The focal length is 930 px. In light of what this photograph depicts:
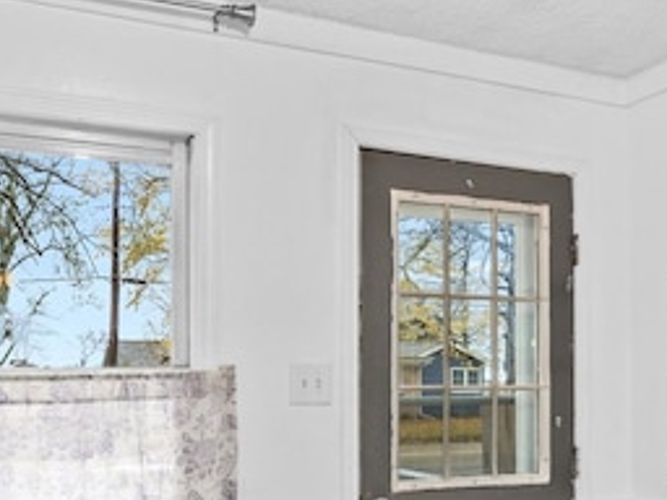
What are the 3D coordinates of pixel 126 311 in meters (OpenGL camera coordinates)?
(-0.62, -0.19, -2.87)

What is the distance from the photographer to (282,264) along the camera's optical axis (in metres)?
2.95

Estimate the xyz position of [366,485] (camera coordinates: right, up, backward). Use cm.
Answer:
(11, -77, -298)

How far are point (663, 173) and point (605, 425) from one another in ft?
3.10

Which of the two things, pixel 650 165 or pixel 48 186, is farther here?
pixel 650 165

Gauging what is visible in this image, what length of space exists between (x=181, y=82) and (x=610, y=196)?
1.62 metres

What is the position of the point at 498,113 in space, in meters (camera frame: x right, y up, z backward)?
(0.59, 0.48, -3.33)

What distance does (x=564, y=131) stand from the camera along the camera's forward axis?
3.43 m

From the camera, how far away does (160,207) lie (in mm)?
2952

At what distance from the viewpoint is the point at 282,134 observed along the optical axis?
301 cm

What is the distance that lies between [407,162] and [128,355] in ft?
3.64

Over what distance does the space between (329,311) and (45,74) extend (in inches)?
41.9

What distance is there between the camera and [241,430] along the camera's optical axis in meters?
2.83

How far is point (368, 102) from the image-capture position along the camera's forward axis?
3.14 m

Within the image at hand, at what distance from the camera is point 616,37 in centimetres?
317

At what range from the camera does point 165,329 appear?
2912 mm

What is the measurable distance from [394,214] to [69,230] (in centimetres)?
103

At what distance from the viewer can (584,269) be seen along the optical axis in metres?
3.39

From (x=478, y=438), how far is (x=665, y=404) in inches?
27.4
